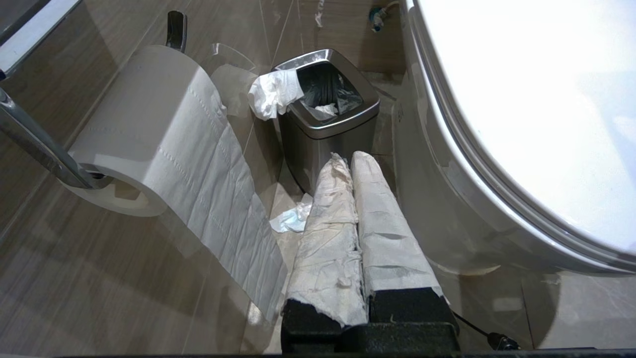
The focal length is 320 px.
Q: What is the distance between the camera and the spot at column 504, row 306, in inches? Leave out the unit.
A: 26.5
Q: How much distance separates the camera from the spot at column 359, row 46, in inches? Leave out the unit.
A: 42.8
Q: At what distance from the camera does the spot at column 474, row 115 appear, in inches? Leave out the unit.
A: 16.5
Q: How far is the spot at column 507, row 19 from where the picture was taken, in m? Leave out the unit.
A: 0.521
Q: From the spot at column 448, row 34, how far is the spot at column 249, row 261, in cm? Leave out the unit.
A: 44.4
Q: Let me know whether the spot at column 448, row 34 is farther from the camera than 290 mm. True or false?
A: True
